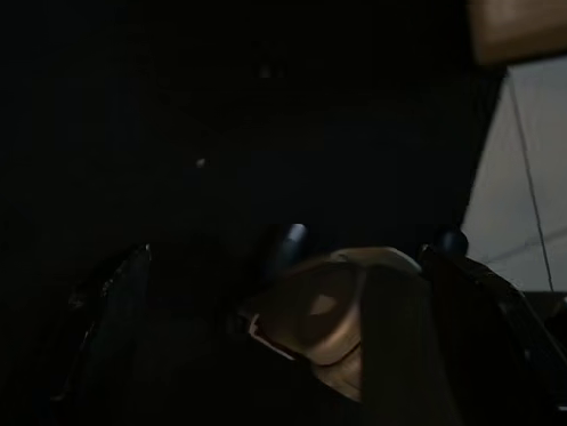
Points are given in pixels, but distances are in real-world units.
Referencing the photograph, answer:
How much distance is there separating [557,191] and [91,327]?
2.894 ft

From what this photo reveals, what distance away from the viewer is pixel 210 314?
615mm

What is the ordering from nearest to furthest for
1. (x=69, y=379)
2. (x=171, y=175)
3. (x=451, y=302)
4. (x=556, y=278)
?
(x=69, y=379) → (x=451, y=302) → (x=171, y=175) → (x=556, y=278)

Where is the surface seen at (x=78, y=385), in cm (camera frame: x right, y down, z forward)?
(-3.1, 2.6, 6.6)

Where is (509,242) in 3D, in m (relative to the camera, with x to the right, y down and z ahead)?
(0.379, 0.050, 0.792)

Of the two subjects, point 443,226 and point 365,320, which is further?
point 443,226

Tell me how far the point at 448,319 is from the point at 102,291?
0.070 m

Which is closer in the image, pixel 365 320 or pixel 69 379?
pixel 69 379

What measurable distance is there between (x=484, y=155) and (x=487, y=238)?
0.137m

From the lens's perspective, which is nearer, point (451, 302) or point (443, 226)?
point (451, 302)

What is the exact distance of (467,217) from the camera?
762 millimetres

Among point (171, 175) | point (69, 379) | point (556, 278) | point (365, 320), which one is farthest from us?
point (556, 278)

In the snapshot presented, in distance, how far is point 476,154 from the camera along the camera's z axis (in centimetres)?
71.2

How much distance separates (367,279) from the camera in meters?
0.290

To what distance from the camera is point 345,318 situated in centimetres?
29.8

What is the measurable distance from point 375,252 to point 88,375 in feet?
0.847

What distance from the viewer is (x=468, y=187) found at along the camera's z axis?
0.716 m

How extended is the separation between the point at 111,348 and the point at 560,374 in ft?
0.236

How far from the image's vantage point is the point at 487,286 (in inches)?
3.42

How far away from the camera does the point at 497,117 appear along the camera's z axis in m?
0.755

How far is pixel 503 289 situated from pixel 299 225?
1.764ft

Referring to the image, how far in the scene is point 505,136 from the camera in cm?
76.5

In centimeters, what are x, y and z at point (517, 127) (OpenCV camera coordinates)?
(38.1, -14.0, 76.8)
